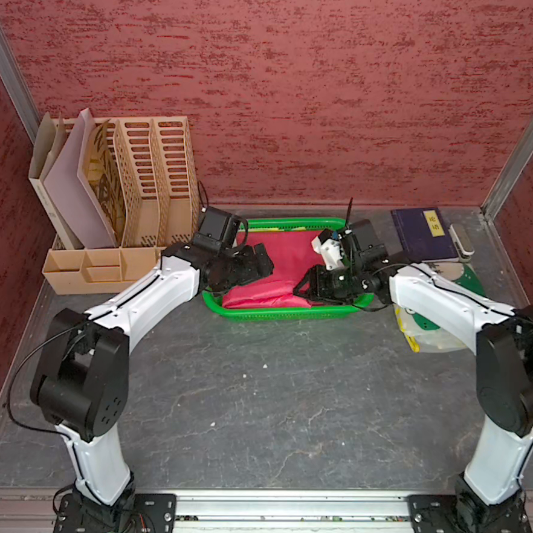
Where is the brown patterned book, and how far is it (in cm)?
(102, 171), 102.7 cm
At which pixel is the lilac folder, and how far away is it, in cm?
(83, 222), 98.8 cm
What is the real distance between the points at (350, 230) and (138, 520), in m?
0.61
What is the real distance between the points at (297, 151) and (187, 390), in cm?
63.3
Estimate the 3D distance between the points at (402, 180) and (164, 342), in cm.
75.8
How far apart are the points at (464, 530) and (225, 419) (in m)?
0.45
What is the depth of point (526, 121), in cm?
105.3
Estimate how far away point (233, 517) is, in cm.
76.9
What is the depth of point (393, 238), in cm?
116.7
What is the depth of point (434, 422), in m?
0.87
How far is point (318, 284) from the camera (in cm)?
81.4
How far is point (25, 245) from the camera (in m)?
1.03
